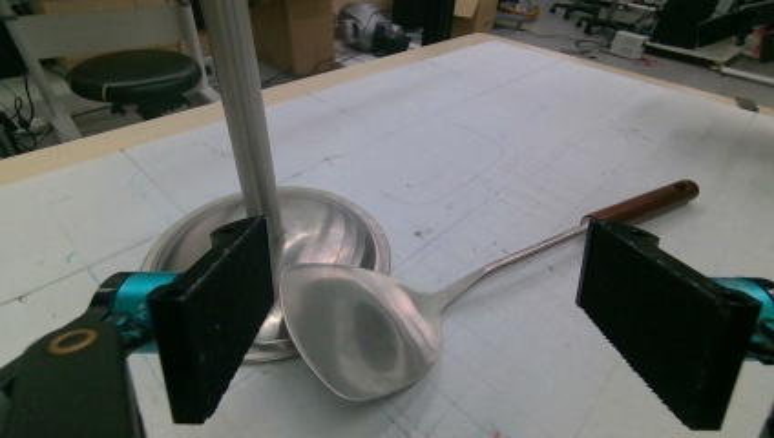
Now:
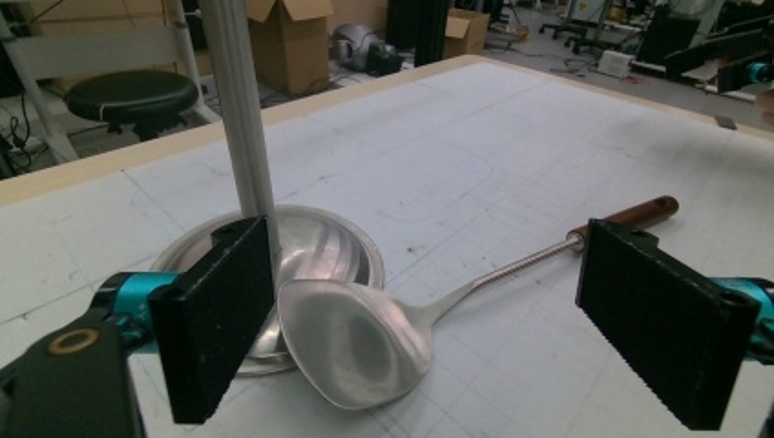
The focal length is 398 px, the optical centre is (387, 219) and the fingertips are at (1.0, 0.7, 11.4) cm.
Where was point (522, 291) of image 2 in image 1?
[535, 277]
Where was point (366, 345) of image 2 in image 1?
[371, 333]
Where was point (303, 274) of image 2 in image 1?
[307, 258]
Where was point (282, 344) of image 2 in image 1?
[284, 330]
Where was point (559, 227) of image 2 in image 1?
[573, 212]
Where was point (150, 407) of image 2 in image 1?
[148, 395]
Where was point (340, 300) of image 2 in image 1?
[345, 285]
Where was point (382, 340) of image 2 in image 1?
[389, 327]
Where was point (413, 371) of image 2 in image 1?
[421, 360]
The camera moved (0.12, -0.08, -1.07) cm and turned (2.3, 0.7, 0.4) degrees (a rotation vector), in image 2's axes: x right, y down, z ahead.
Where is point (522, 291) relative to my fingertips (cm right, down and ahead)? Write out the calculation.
In image 1: (535, 277)
Lens distortion: small
Without the rotation = (535, 277) rotated by (-2.3, -0.7, -0.4) degrees = (531, 292)
Parallax in x = 531 - 522 = 9 px, too small to triangulate
Depth ≈ 26.0 cm
Right of the camera = (x - centre x) × depth / focal length = (522 - 387) × 26.0 / 398 = 8.8 cm
Down from the camera = (y - centre y) × depth / focal length = (291 - 219) × 26.0 / 398 = 4.7 cm
Offset = (right, down, depth) - fingertips = (8.8, 4.7, 26.0) - (1.0, 0.7, 11.4) = (7.8, 4.0, 14.6) cm
Would closing now pinch that exact spot? no
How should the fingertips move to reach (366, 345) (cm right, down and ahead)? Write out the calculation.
In image 1: (371, 333)
Lens distortion: small
Without the rotation = (371, 333) rotated by (-2.3, -0.7, -0.4) degrees = (367, 351)
Parallax in y = 351 - 345 = 6 px, too small to triangulate
Depth ≈ 19.5 cm
Right of the camera = (x - centre x) × depth / focal length = (366 - 387) × 19.5 / 398 = -1.0 cm
Down from the camera = (y - centre y) × depth / focal length = (345 - 219) × 19.5 / 398 = 6.2 cm
Offset = (right, down, depth) - fingertips = (-1.0, 6.2, 19.5) - (1.0, 0.7, 11.4) = (-2.0, 5.5, 8.1) cm
Would closing now pinch that exact spot? no
